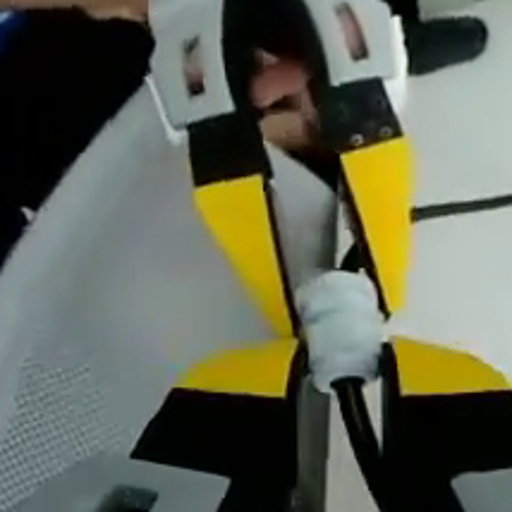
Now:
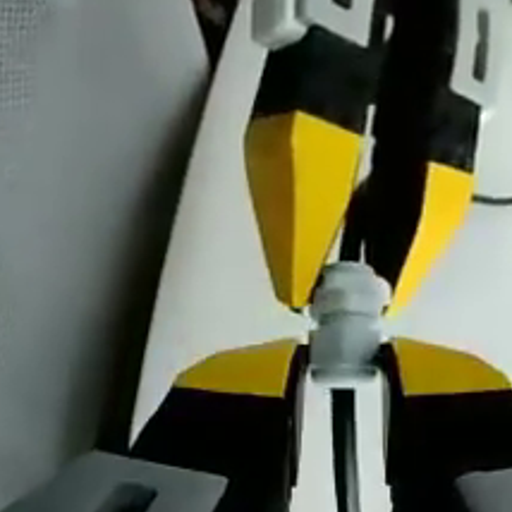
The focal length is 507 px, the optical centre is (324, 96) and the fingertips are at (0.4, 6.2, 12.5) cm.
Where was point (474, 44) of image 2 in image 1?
[345, 35]
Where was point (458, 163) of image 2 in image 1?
[376, 138]
